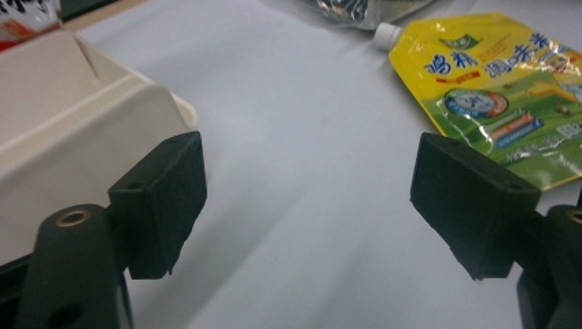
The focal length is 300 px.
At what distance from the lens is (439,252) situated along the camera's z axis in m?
0.167

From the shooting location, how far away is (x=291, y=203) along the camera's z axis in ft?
0.628

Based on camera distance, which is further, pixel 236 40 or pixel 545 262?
pixel 236 40

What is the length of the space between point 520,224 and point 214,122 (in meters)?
0.215

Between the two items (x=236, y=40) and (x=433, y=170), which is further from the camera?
(x=236, y=40)

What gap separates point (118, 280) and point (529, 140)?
0.229m

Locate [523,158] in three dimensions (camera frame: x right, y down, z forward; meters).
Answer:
(0.146, -0.004, 0.186)

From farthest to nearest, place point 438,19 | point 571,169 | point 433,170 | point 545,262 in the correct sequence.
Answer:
1. point 438,19
2. point 571,169
3. point 433,170
4. point 545,262

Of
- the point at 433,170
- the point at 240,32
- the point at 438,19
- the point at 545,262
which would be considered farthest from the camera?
the point at 240,32

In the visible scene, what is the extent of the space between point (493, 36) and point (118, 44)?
38.9 cm

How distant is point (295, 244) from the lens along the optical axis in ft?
0.570

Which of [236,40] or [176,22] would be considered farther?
[176,22]

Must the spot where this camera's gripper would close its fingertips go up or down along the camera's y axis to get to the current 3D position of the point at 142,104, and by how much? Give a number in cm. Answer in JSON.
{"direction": "up", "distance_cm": 2.1}

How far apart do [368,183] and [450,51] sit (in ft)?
0.531

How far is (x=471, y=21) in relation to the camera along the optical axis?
0.295 metres

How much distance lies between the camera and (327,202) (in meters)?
0.191

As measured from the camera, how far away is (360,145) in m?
0.221

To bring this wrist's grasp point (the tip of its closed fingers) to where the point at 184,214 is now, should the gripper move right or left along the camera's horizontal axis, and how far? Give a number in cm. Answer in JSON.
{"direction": "left", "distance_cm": 3.6}

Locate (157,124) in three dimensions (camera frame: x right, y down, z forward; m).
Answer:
(-0.062, -0.019, 0.138)

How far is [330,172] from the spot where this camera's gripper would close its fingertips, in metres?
0.102

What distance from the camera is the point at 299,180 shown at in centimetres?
20.3

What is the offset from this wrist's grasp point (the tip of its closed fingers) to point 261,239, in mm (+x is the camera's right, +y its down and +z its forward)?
(-22, 49, 69)

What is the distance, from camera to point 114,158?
128 mm

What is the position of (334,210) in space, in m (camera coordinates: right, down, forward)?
(0.027, 0.029, 0.187)

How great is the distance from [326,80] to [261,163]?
0.112 meters

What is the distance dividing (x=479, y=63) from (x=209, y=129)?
9.31 inches

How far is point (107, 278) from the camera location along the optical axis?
5.3 centimetres
